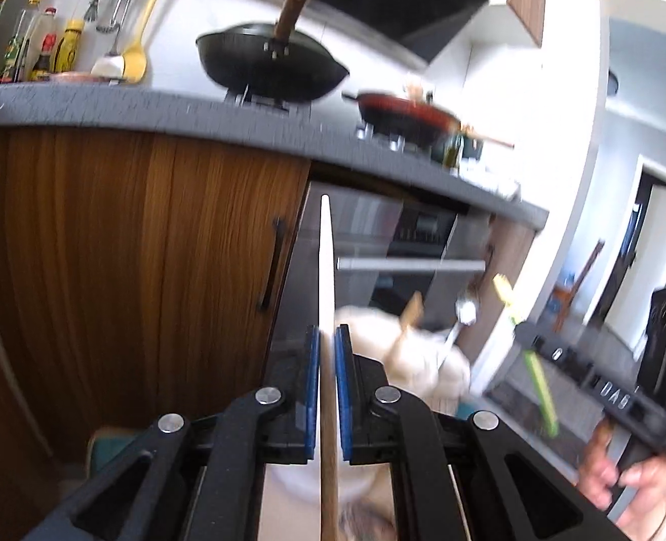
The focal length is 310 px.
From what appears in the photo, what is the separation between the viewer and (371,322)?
23.1 centimetres

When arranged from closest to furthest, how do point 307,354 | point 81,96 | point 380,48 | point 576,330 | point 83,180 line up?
1. point 307,354
2. point 81,96
3. point 83,180
4. point 380,48
5. point 576,330

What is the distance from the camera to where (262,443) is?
0.224ft

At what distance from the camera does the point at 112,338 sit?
358 millimetres

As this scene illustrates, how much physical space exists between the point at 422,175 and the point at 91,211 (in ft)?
1.631

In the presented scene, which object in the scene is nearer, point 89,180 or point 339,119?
point 89,180

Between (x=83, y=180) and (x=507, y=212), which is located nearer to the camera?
(x=83, y=180)

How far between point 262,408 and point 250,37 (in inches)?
23.06

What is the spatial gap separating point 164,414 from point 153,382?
89 mm

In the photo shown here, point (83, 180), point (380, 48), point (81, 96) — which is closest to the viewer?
point (81, 96)

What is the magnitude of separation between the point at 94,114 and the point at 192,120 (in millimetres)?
110

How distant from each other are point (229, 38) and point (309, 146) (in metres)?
0.323

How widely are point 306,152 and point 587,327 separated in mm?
3756

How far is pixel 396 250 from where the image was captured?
59.7cm

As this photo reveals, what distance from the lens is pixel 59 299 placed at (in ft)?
0.951

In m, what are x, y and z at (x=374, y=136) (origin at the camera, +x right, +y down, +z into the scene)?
(0.125, -0.393, 0.856)

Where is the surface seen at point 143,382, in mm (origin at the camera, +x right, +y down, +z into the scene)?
(-306, 185, 416)

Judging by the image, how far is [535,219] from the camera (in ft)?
3.027

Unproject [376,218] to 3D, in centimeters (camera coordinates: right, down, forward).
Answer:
(7.4, -8.9, 52.8)

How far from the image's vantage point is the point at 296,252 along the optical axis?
0.468 metres

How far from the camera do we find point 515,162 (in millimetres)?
1082

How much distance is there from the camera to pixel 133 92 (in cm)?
22.8
